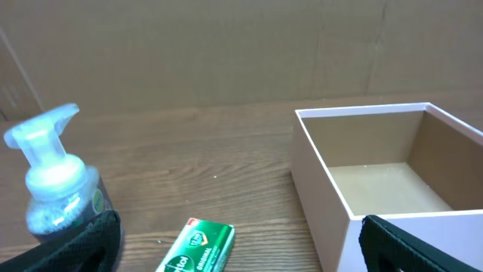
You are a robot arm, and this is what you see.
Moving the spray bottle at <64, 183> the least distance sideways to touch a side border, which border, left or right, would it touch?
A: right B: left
B
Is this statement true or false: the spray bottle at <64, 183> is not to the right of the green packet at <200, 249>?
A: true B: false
A
